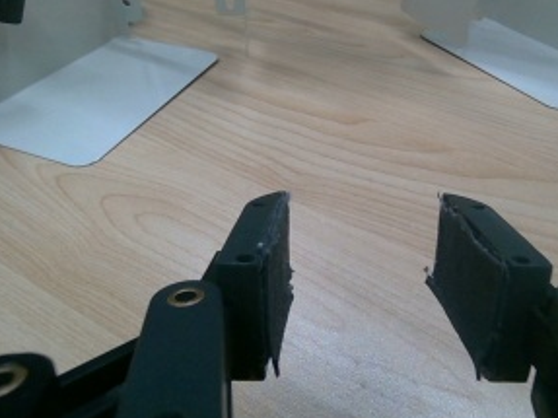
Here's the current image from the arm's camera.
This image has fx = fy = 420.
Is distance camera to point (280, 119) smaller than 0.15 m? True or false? false
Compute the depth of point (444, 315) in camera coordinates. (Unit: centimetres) 15.1 cm
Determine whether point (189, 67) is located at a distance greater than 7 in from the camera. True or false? true
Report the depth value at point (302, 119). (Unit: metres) 0.249 m
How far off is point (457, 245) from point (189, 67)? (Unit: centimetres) 25.3 cm
